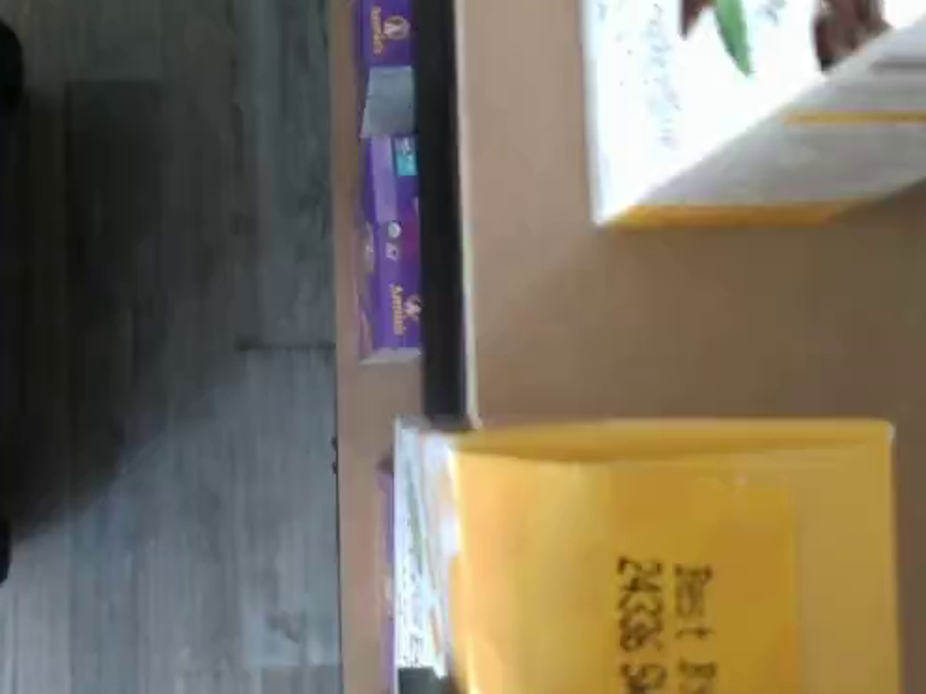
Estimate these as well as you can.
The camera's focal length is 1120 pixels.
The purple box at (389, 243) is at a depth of 28.4 inches.
